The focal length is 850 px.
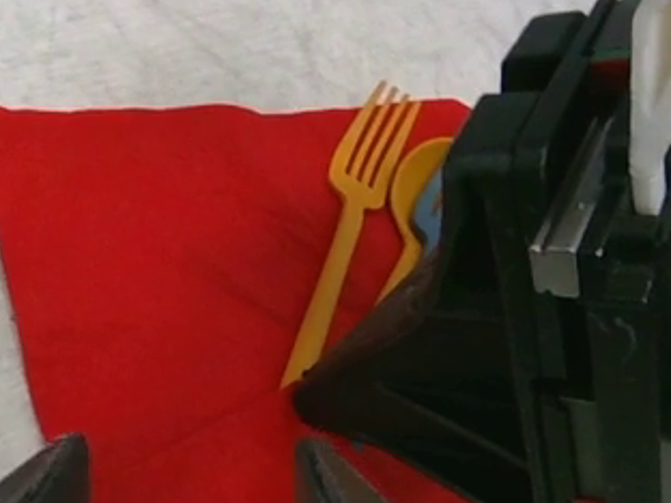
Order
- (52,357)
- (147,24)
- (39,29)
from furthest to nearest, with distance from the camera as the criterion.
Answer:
(147,24) → (39,29) → (52,357)

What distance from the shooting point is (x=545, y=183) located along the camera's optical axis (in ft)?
0.452

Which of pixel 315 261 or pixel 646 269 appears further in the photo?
pixel 315 261

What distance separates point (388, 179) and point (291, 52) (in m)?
0.061

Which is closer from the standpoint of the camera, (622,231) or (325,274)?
(622,231)

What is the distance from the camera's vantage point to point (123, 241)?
24.8 cm

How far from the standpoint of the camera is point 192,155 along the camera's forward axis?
10.84 inches

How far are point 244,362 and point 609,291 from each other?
140mm

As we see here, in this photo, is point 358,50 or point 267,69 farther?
point 358,50

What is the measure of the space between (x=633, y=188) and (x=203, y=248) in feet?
0.497

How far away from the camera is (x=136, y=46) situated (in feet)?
0.945

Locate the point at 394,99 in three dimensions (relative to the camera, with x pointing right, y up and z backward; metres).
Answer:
(0.021, 0.057, -0.341)

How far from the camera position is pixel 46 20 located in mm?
275

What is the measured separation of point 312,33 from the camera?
0.335 m

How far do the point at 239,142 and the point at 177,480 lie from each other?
11.8cm

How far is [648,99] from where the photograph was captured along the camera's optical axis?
0.131 m

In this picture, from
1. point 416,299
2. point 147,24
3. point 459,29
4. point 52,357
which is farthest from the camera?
point 459,29

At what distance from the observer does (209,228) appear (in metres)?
0.266

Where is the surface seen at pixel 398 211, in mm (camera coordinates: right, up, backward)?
(21, 13, -306)

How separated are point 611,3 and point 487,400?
85 mm

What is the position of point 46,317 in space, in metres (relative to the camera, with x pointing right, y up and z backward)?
(-0.079, -0.018, -0.225)

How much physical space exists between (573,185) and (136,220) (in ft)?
0.493

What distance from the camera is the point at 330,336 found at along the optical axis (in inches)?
10.64
